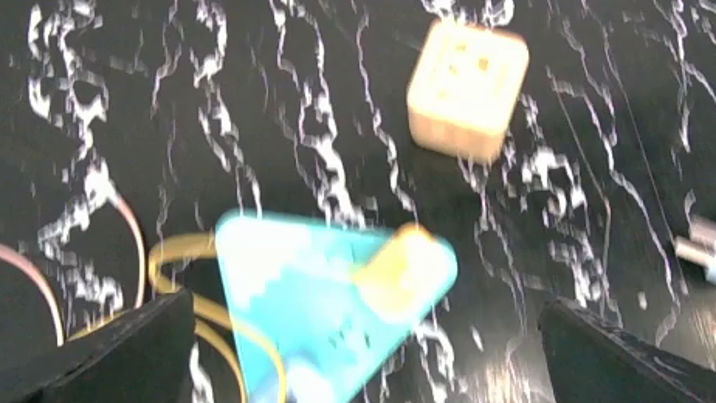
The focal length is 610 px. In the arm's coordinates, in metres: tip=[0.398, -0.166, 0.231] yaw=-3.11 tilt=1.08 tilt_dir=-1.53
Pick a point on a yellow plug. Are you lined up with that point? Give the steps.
Yellow plug: pixel (395, 278)
Spot straight below the gripper: (378, 339)
Error right in the image ≈ 0.009 m
Error up in the image ≈ 0.028 m
Image right, in the arm's axes = (cos(yaw), sin(yaw)) = (cos(-3.11), sin(-3.11)) = (-1.000, -0.032)
Image up, in the arm's axes = (-sin(yaw), cos(yaw)) = (0.032, -1.000)
Move = error right × image right + error up × image up = 0.009 × (-1.000, -0.032) + 0.028 × (0.032, -1.000) = (-0.008, -0.028) m
Goal = tip + move = (0.398, -0.166) + (-0.008, -0.028) = (0.390, -0.194) m
Length of the move = √((-0.008)² + (-0.028)²) = 0.029 m
Lined up (within 0.02 m)? 0.029 ≥ 0.02, so no
